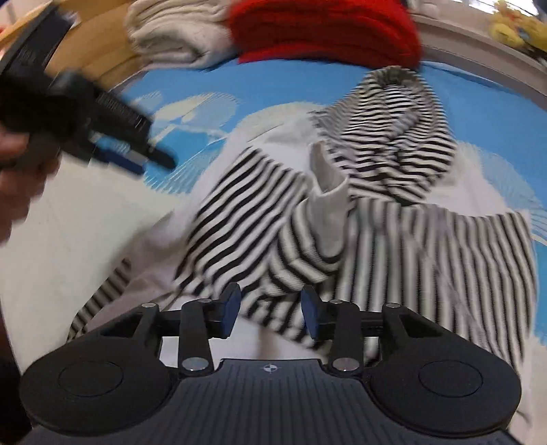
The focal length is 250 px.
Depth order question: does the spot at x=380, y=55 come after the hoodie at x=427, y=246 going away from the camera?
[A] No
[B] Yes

B

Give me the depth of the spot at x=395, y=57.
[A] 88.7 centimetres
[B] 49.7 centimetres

B

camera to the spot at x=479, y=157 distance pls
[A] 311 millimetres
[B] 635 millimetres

A

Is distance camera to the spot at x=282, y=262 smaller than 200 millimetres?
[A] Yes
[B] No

B

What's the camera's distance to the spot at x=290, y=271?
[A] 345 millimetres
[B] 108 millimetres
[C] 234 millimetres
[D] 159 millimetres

C

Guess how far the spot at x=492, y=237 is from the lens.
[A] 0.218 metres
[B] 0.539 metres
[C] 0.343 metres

A

